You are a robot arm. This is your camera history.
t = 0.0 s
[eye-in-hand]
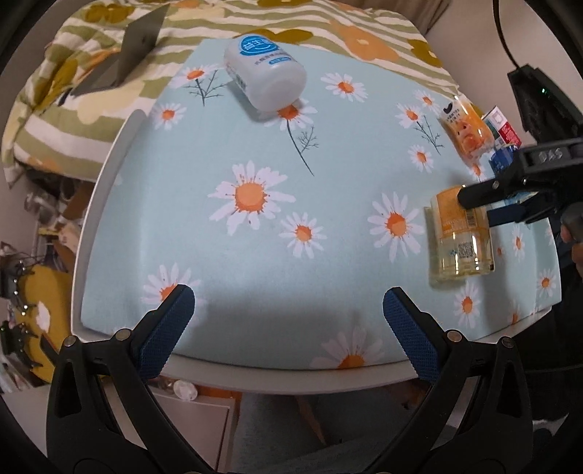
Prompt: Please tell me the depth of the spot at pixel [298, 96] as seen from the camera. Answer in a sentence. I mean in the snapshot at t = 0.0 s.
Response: The camera sees the spot at pixel [298, 96] at a depth of 203 mm.

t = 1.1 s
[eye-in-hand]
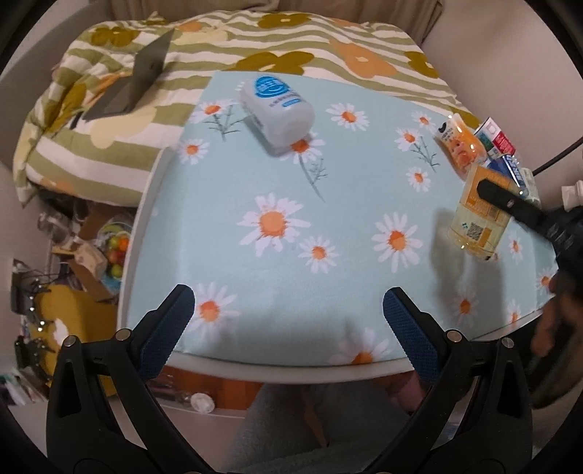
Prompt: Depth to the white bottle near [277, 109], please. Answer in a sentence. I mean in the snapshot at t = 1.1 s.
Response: The depth at the white bottle near [277, 109] is 201 mm.

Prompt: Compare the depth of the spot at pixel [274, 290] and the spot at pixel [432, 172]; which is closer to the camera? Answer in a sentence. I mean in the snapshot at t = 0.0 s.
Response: Of the spot at pixel [274, 290] and the spot at pixel [432, 172], the one in front from the camera's view is the spot at pixel [274, 290].

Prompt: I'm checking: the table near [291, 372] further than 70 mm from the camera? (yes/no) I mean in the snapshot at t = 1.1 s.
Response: Yes

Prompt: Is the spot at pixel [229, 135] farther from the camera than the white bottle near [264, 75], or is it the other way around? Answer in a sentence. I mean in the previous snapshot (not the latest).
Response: Comparing how far the spot at pixel [229, 135] and the white bottle near [264, 75] are from the camera, the farther is the spot at pixel [229, 135].

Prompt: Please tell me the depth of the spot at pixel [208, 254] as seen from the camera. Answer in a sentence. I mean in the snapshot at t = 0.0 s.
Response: Judging by eye, the spot at pixel [208, 254] is 159 mm from the camera.

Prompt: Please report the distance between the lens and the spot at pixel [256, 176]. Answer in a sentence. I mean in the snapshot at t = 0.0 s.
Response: From where the picture was taken, the spot at pixel [256, 176] is about 184 mm away.

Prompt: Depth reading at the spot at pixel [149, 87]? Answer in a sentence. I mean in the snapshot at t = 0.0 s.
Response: The depth of the spot at pixel [149, 87] is 428 mm.

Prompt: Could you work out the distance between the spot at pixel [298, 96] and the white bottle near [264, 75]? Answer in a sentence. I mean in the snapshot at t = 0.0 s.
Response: Measured in 3D, the distance from the spot at pixel [298, 96] to the white bottle near [264, 75] is 54 mm.

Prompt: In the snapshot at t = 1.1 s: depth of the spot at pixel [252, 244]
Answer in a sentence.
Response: Looking through the camera, the spot at pixel [252, 244] is about 206 mm away.

